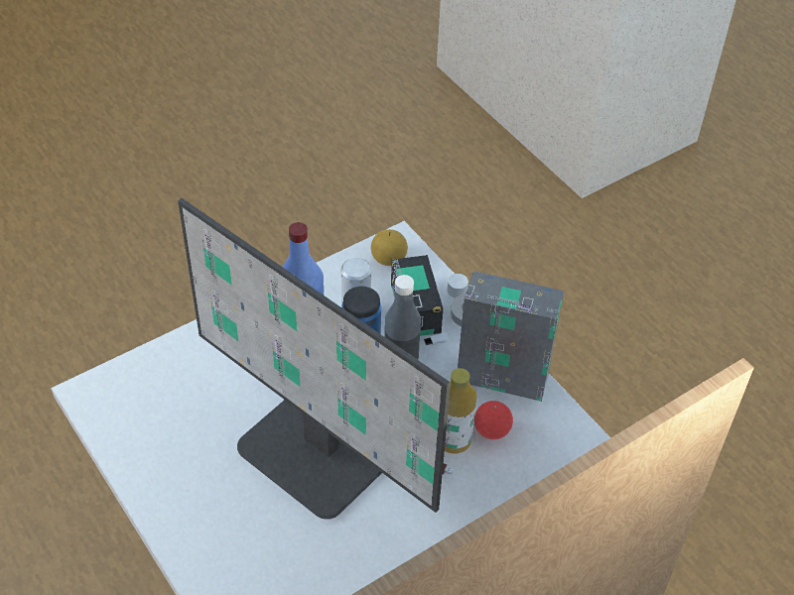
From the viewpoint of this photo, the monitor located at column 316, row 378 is 6.1 feet away.
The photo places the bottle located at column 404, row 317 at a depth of 6.6 feet.
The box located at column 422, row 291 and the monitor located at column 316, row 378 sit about 1.3 feet from each other.
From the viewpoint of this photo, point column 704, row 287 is 11.5 feet away.
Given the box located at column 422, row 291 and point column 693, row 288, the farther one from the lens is point column 693, row 288.
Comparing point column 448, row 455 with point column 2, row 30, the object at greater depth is point column 2, row 30.
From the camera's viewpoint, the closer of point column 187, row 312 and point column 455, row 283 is point column 455, row 283.
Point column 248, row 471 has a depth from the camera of 6.6 feet.
